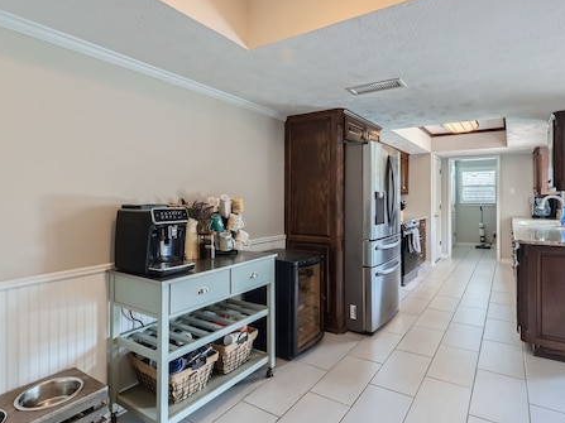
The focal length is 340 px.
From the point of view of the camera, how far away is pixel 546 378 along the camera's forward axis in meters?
2.33

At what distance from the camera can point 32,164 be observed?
173 cm

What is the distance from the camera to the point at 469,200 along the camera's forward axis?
8.25m

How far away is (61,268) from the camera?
187 centimetres

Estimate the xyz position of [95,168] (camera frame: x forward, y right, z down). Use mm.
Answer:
(1974, -1071, -253)

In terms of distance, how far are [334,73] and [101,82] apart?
4.74ft

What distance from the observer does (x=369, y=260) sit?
3111 millimetres

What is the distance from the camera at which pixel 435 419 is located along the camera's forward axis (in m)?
1.94

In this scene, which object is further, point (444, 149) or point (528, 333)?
point (444, 149)

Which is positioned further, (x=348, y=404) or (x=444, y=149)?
(x=444, y=149)

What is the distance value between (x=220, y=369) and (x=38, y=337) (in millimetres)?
1042

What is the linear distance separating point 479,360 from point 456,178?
6.75 meters

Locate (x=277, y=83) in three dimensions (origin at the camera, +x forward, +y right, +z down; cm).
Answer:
(245, -3, -95)

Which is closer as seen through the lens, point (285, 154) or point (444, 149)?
point (285, 154)

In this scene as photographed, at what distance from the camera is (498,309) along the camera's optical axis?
12.1 feet

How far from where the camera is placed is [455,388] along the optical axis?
2246 millimetres

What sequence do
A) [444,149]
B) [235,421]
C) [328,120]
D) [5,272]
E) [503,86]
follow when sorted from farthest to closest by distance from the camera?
[444,149], [328,120], [503,86], [235,421], [5,272]

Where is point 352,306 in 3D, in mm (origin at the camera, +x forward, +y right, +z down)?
(3212, 672, 896)

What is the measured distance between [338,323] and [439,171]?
178 inches

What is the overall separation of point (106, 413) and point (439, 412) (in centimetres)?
181

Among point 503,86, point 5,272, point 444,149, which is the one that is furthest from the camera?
point 444,149

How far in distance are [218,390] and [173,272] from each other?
2.64 feet

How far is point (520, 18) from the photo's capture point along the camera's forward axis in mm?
1494
